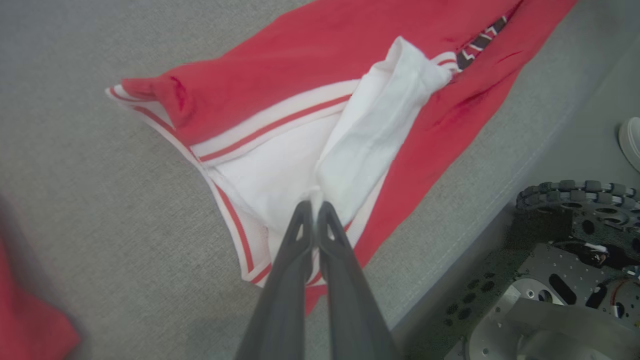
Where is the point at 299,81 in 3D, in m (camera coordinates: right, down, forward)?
(-0.012, -0.059, 0.156)

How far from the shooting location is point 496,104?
18.2cm

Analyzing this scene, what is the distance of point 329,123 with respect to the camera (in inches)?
6.08

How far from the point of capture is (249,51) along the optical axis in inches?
6.43

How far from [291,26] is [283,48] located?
0.020m

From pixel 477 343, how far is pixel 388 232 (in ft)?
0.890

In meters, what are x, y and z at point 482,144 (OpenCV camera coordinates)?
(0.132, -0.024, 0.196)

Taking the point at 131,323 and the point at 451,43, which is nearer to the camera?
the point at 131,323

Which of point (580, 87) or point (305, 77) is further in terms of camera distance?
point (580, 87)

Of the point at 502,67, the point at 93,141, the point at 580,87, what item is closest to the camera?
the point at 93,141

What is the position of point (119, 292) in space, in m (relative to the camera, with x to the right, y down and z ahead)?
(-0.115, 0.068, 0.139)

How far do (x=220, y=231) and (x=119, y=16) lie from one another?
194 millimetres

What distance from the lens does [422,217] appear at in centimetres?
17.7

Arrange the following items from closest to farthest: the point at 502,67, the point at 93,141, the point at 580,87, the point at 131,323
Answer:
the point at 131,323
the point at 93,141
the point at 502,67
the point at 580,87

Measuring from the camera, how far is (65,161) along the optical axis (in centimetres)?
15.4

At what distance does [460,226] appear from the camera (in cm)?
18.0

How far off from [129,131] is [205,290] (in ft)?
0.378

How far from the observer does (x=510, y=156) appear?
198mm

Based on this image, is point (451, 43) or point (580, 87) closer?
point (451, 43)

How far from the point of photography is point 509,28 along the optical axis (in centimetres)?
19.8

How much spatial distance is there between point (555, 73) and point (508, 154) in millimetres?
116

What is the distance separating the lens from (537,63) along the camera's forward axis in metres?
0.227

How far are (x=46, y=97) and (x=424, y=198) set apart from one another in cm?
28.1
